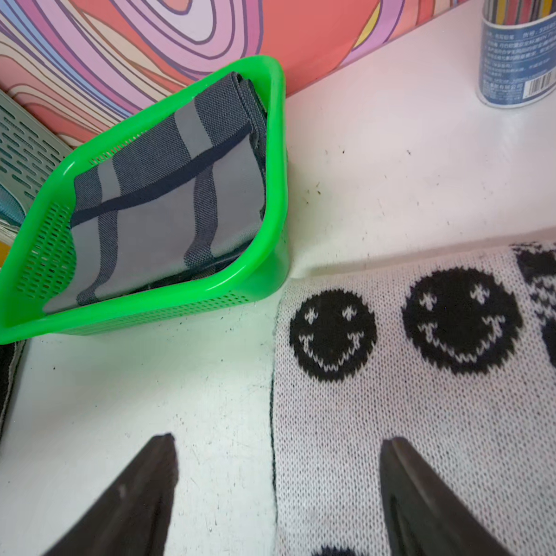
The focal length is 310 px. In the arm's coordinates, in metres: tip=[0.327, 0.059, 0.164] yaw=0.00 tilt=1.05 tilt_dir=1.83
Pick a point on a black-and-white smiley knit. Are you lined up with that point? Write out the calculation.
Black-and-white smiley knit: pixel (550, 363)
Spot straight below the gripper: (362, 465)
Gap right in the picture ≈ 0.106 m
Gap up in the picture ≈ 0.044 m
Picture right, in the arm's axes = (cos(yaw), sin(yaw)) = (cos(0.00), sin(0.00)) = (1.000, 0.000)
Picture up, in the arm's axes = (-sin(yaw), cos(yaw)) = (0.000, 1.000)
Move = gap right · picture right + gap up · picture up = 0.106 · (1.000, 0.000) + 0.044 · (0.000, 1.000) = (0.106, 0.044) m
New position = tip + move = (0.327, 0.059) + (0.106, 0.044) = (0.433, 0.103) m
Distance to move = √(0.106² + 0.044²) = 0.115 m
Lined up (within 0.02 m)? 0.115 ≥ 0.02, so no
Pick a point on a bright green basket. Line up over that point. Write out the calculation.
Bright green basket: pixel (37, 269)
Spot straight below the gripper: (362, 465)
Gap right in the picture ≈ -0.386 m
Gap up in the picture ≈ 0.205 m
Picture right, in the arm's axes = (cos(yaw), sin(yaw)) = (cos(0.00), sin(0.00)) = (1.000, 0.000)
Picture up, in the arm's axes = (-sin(yaw), cos(yaw)) = (0.000, 1.000)
Move = gap right · picture right + gap up · picture up = -0.386 · (1.000, 0.000) + 0.205 · (0.000, 1.000) = (-0.386, 0.205) m
New position = tip + move = (0.327, 0.059) + (-0.386, 0.205) = (-0.059, 0.264) m
Distance to move = √((-0.386)² + 0.205²) = 0.437 m
Lined up before the move (within 0.02 m)? 0.437 ≥ 0.02, so no
